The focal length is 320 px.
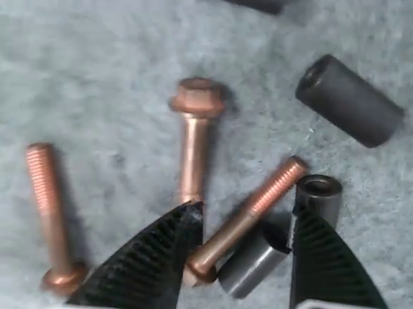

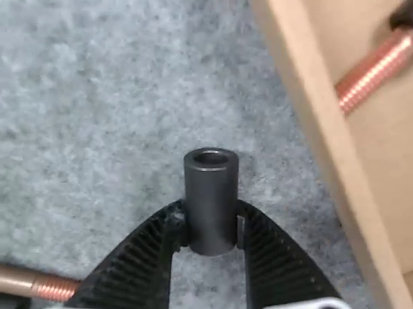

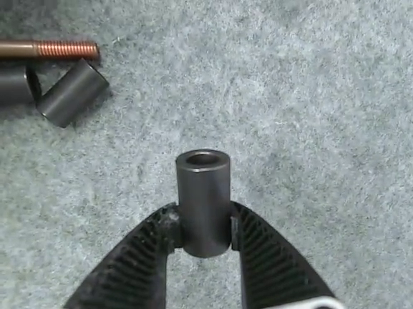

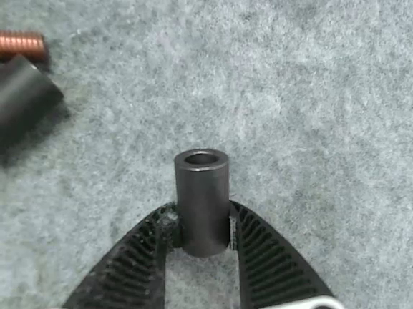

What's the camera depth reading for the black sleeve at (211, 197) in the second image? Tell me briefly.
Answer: The black sleeve at (211, 197) in the second image sits 4.1 inches from the camera.
